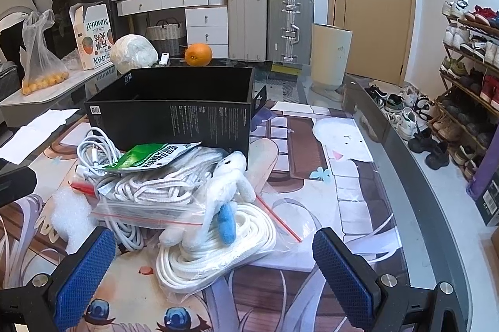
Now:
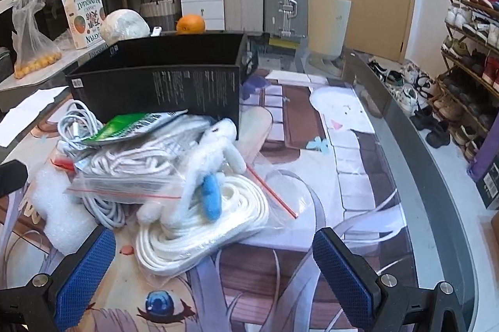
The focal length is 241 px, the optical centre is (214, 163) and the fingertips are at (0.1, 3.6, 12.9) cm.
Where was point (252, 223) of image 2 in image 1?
[261, 247]
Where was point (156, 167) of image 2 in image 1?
[178, 197]
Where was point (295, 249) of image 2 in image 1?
[300, 269]
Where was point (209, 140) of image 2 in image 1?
[223, 171]
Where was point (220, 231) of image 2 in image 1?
[234, 254]
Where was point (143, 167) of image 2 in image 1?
[166, 196]
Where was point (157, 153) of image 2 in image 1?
[178, 183]
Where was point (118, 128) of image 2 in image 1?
[139, 158]
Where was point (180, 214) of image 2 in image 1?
[200, 239]
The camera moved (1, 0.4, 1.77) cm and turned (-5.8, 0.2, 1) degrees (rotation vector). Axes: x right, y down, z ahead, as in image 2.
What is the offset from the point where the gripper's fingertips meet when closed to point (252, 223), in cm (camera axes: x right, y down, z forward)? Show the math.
Same point in image 1: (261, 247)
Lens distortion: small
Without the rotation = (261, 247) rotated by (5.8, -0.2, -1) degrees = (260, 220)
Disparity in x = 260 − 252 = 8 px, too small to triangulate
Depth ≈ 14.3 cm
Right of the camera = (x − centre x) × depth ÷ focal length = (252 − 214) × 14.3 ÷ 241 = 2.3 cm
Down from the camera = (y − centre y) × depth ÷ focal length = (223 − 163) × 14.3 ÷ 241 = 3.6 cm
Offset = (right, down, depth) − fingertips = (2.3, 3.6, 14.3) − (0.1, 3.6, 12.9) = (2.2, 0.0, 1.4) cm
Is that point where the fingertips would close? maybe
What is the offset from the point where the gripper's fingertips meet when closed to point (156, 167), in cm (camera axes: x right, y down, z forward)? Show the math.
Same point in image 1: (178, 197)
Lens distortion: small
Without the rotation = (178, 197) rotated by (5.8, -0.2, -1) degrees = (178, 173)
Disparity in x = 178 − 156 = 22 px
Pixels from centre = 178 − 214 = -36 px
Depth = (focal length × move right − pixels from centre × move ahead) ÷ disparity = (241 × 1 − (-36) × 1.77) ÷ 22 = (241 − (-63.72)) ÷ 22 = 304.72 ÷ 22 = 13.9 cm
Right of the camera = (x − centre x) × depth ÷ focal length = (156 − 214) × 13.9 ÷ 241 = -3.3 cm
Down from the camera = (y − centre y) × depth ÷ focal length = (167 − 163) × 13.9 ÷ 241 = 0.2 cm
Offset = (right, down, depth) − fingertips = (-3.3, 0.2, 13.9) − (0.1, 3.6, 12.9) = (-3.4, -3.4, 1.0) cm
Is that point where the fingertips would close? no
